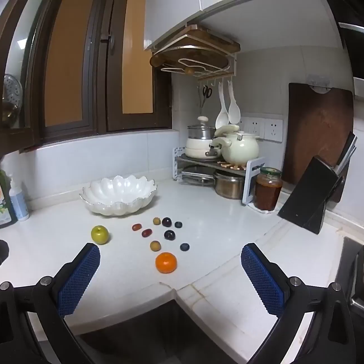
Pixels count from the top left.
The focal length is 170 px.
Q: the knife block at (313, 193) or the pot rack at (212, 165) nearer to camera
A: The knife block
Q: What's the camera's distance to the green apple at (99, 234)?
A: 377 millimeters
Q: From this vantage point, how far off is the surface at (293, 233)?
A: 436 millimeters
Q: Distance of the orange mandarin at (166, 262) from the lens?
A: 313 millimeters
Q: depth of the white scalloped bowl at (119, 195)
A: 667 millimeters
